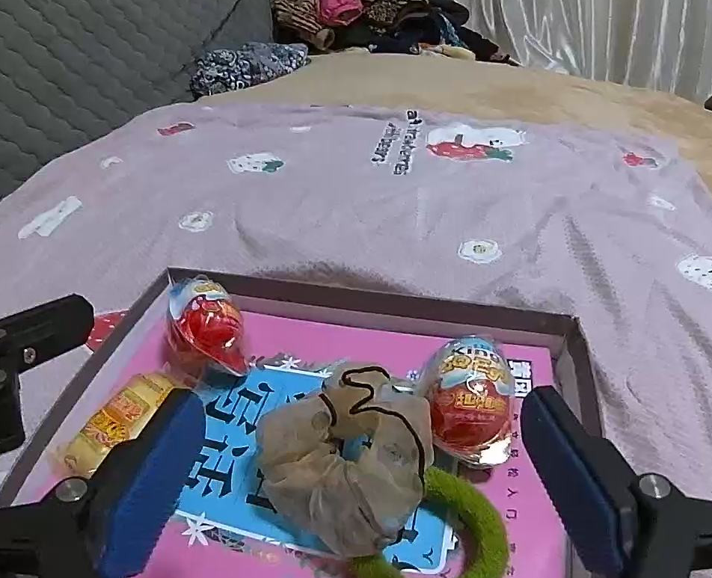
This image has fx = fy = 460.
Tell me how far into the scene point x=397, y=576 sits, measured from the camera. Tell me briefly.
From the lens, point x=397, y=576 is about 6.7 inches away.
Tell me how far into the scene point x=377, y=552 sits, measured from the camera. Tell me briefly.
From the lens, point x=377, y=552 is about 7.1 inches away.
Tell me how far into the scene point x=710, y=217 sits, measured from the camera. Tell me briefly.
From the lens, point x=710, y=217 is about 17.0 inches away.
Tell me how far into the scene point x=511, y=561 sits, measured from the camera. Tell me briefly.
From the lens, point x=511, y=561 is about 7.3 inches away.
